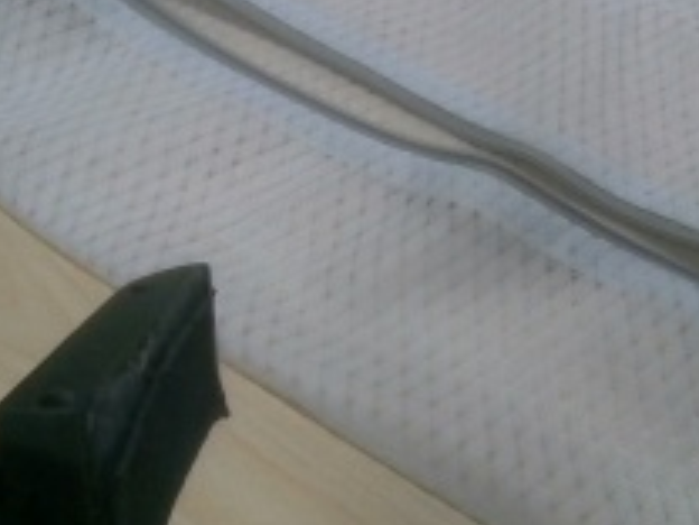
Prompt: Locate the zipper with one point. It may not be in the frame, in which case answer null.
Response: x=438, y=146

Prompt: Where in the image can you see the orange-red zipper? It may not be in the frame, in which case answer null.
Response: null

